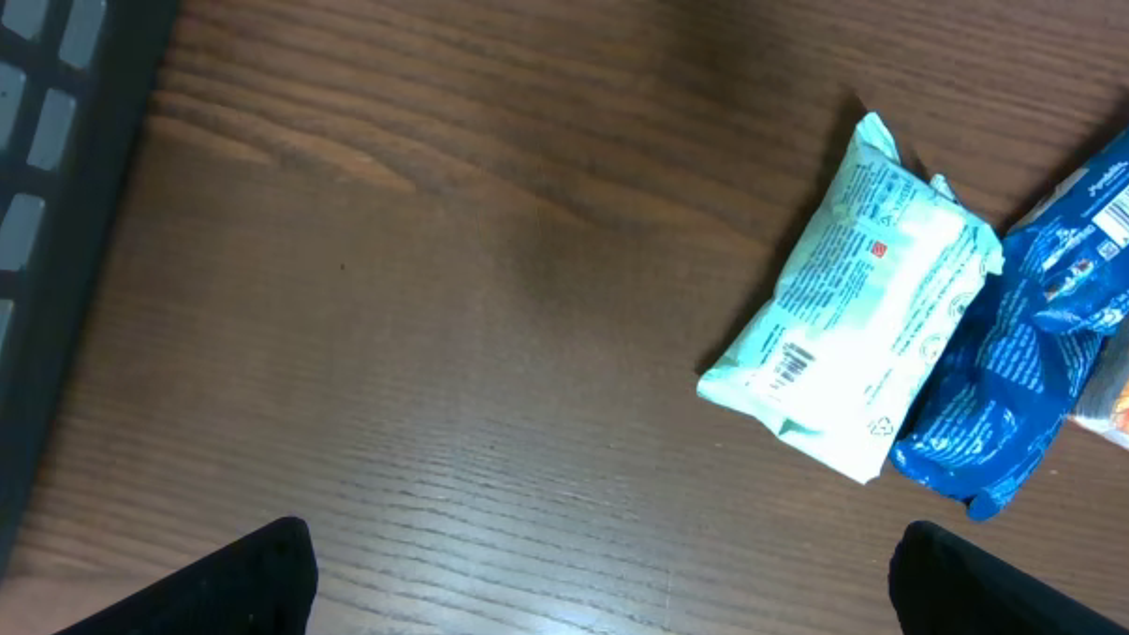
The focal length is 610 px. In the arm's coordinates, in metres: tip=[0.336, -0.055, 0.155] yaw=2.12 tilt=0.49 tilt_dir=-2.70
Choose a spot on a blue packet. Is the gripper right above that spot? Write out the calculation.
Blue packet: pixel (1105, 233)
Spot straight below the gripper: (573, 429)
Error right in the image ≈ 0.213 m
Error up in the image ≈ 0.084 m
Image right, in the arm's axes = (cos(yaw), sin(yaw)) = (cos(2.12), sin(2.12)) = (-0.522, 0.853)
Image up, in the arm's axes = (-sin(yaw), cos(yaw)) = (-0.853, -0.522)
Move = error right · image right + error up · image up = 0.213 · (-0.522, 0.853) + 0.084 · (-0.853, -0.522) = (-0.183, 0.138) m
New position = tip + move = (0.336, -0.055) + (-0.183, 0.138) = (0.153, 0.083) m
Distance to move = √((-0.183)² + 0.138²) = 0.229 m
Lined up (within 0.02 m)? 0.229 ≥ 0.02, so no
